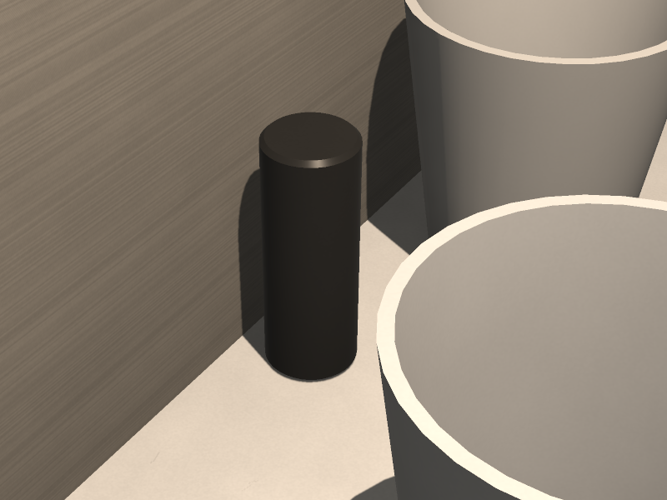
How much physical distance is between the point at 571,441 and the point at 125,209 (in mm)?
112

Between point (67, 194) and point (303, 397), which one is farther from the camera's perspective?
point (303, 397)

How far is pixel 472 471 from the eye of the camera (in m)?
0.184

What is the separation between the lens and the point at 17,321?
269mm

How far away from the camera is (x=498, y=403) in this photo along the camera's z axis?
258 millimetres

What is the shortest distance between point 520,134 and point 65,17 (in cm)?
12.4

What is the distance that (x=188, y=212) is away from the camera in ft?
1.023

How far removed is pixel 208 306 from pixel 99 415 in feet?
0.145

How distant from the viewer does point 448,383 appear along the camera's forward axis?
0.804 ft

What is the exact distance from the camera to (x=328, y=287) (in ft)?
1.059

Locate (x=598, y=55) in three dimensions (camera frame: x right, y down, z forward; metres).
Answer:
(0.078, -0.058, 0.374)

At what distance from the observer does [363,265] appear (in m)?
0.384

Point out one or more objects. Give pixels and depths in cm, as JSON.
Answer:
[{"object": "cylinder", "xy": [310, 242], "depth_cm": 31.4}]

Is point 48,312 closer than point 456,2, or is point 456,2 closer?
point 48,312

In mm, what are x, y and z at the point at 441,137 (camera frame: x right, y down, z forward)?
(29, -30, 339)

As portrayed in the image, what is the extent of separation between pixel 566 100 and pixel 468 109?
0.026 m

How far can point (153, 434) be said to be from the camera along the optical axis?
0.325 m

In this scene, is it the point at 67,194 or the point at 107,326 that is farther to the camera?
the point at 107,326
